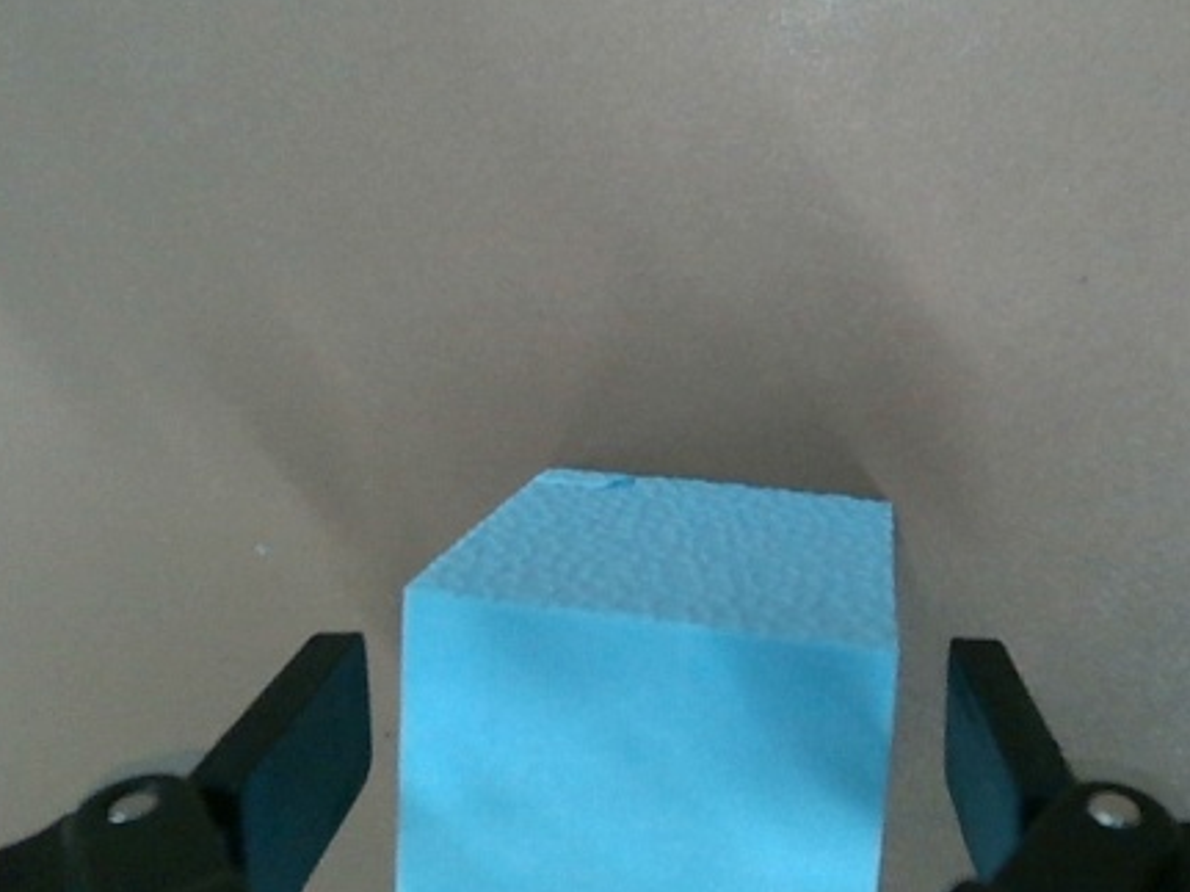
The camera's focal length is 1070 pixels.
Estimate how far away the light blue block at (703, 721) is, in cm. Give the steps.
True span ≈ 5.8 cm
Endpoints: (404, 713), (890, 726)
Span in pixels = sqrt((890 - 404)^2 + (726 - 713)^2) = 486 px
Distance = focal length * true span / span in pixels = 1070 * 5.8 / 486 = 12.8 cm
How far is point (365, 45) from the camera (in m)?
0.181
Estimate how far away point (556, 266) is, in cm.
18.1
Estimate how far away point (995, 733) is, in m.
0.125
